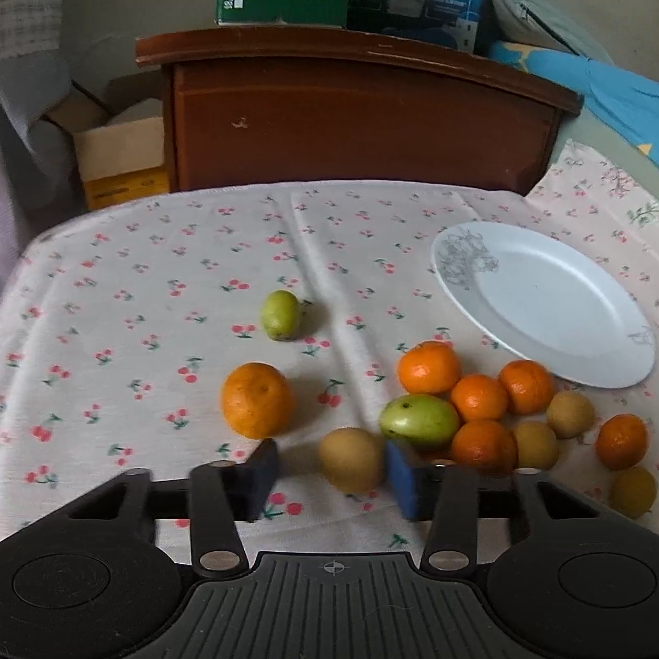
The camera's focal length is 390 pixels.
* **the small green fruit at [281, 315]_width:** 2.3 centimeters
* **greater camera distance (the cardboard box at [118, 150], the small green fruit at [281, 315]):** The cardboard box
